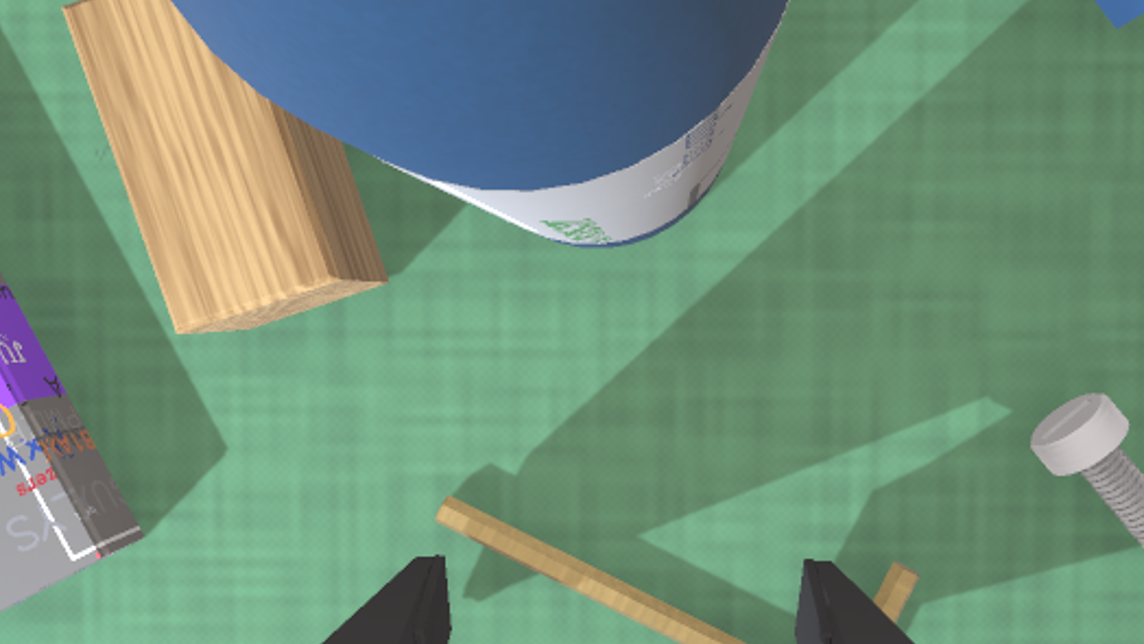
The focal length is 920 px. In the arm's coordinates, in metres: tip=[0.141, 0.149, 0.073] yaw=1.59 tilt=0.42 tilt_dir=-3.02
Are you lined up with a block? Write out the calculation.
Block: at (219, 171)
Spot straight below the gripper: (625, 592)
Error right in the image ≈ -0.062 m
Error up in the image ≈ 0.070 m
Image right, in the arm's axes = (cos(yaw), sin(yaw)) = (cos(1.59), sin(1.59)) = (-0.019, 1.000)
Image up, in the arm's axes = (-sin(yaw), cos(yaw)) = (-1.000, -0.019)
Move = error right * image right + error up * image up = -0.062 * (-0.019, 1.000) + 0.070 * (-1.000, -0.019) = (-0.069, -0.063) m
New position = tip + move = (0.141, 0.149) + (-0.069, -0.063) = (0.072, 0.086) m
Length of the move = sqrt((-0.069)^2 + (-0.063)^2) = 0.093 m
Lined up (within 0.02 m)? 0.093 >= 0.02, so no
